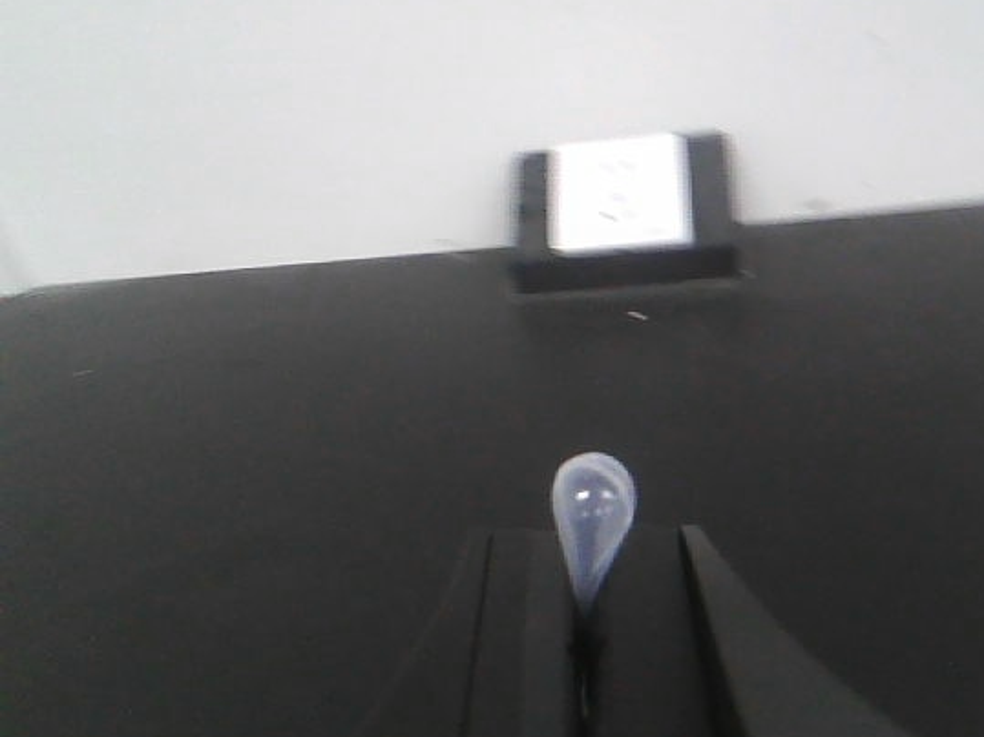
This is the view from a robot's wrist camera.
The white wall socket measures 9 centimetres across.
